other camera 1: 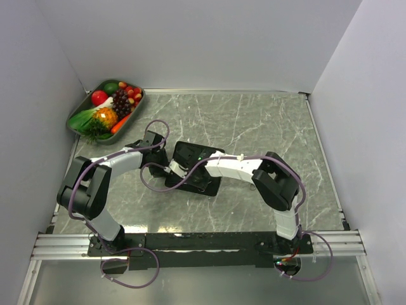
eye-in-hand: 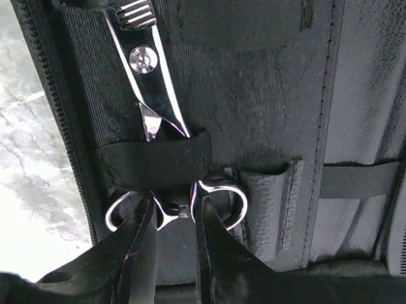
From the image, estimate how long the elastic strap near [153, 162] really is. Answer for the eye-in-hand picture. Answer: around 3.8 cm
